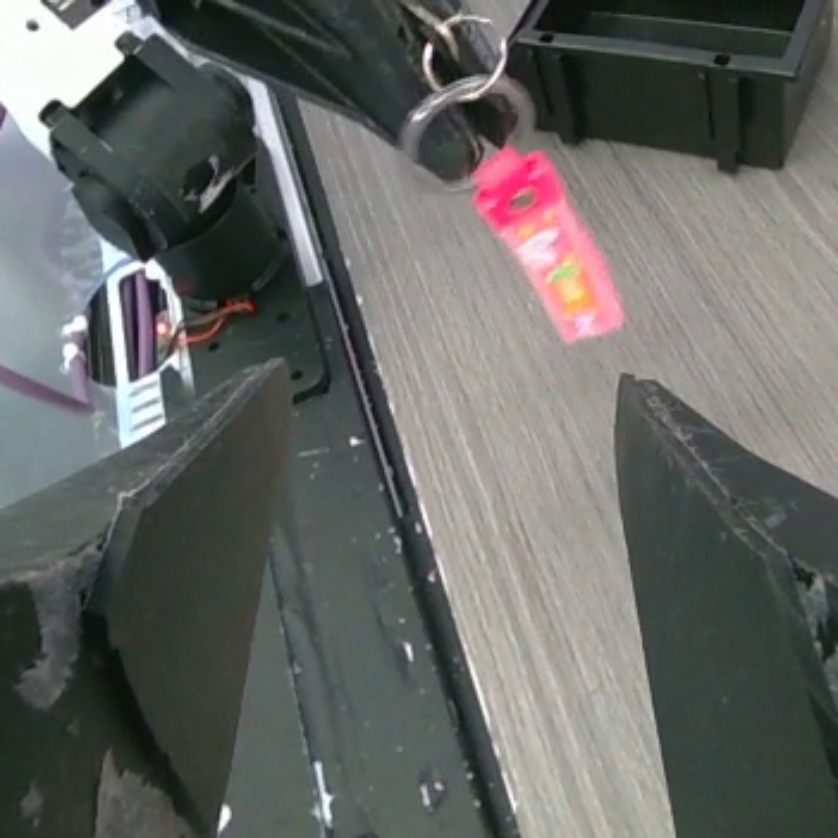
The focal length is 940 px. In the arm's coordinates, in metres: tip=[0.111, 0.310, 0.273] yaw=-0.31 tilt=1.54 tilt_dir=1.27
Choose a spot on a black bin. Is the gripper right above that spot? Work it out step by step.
Black bin: pixel (712, 63)
Spot straight below the gripper: (642, 745)
Gap right in the image ≈ 0.072 m
Gap up in the image ≈ 0.263 m
Image right, in the arm's axes = (cos(yaw), sin(yaw)) = (cos(-0.31), sin(-0.31)) = (0.952, -0.305)
Image up, in the arm's axes = (-sin(yaw), cos(yaw)) = (0.305, 0.952)
Move = gap right × image right + gap up × image up = 0.072 × (0.952, -0.305) + 0.263 × (0.305, 0.952) = (0.149, 0.228) m
New position = tip + move = (0.111, 0.310) + (0.149, 0.228) = (0.260, 0.538) m
Length of the move = √(0.149² + 0.228²) = 0.272 m
Lined up (within 0.02 m)? 0.272 ≥ 0.02, so no
